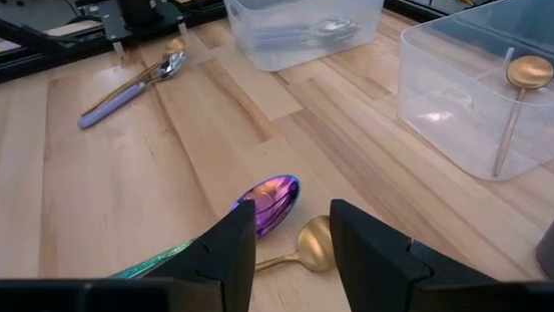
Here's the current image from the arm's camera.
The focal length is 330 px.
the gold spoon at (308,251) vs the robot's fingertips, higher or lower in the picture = lower
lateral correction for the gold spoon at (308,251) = right
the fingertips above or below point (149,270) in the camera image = above
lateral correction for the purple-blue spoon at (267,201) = left
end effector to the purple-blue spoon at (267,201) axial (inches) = 4.5
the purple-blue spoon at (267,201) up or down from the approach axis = down
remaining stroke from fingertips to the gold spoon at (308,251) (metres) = 0.089
